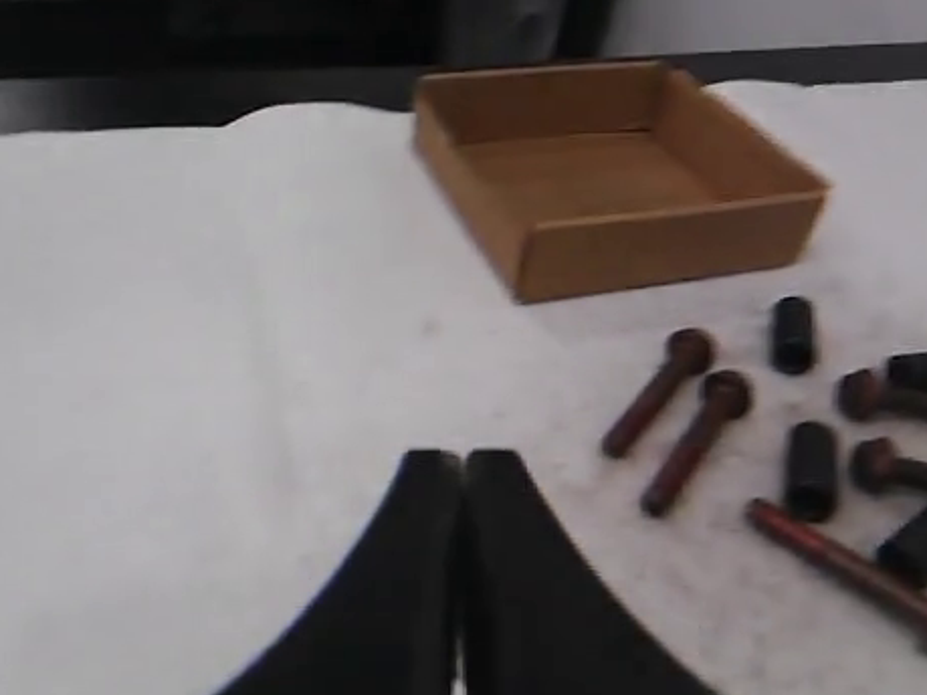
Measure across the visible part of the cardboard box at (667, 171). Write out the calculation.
Actual span: about 17.3 cm
Endpoints: (447, 192), (799, 160)
Span in the image = sqrt((799 - 447)^2 + (192 - 160)^2) = 353 px
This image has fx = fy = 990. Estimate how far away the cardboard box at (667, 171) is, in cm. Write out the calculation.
Distance from the camera = focal length * actual span / span in the image = 990 * 17.3 / 353 = 48.5 cm
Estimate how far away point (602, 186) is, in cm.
50.7
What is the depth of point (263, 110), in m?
0.543
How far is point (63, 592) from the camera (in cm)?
28.0
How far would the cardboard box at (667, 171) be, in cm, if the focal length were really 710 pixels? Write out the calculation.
Distance from the camera = focal length * actual span / span in the image = 710 * 17.3 / 353 = 34.8 cm
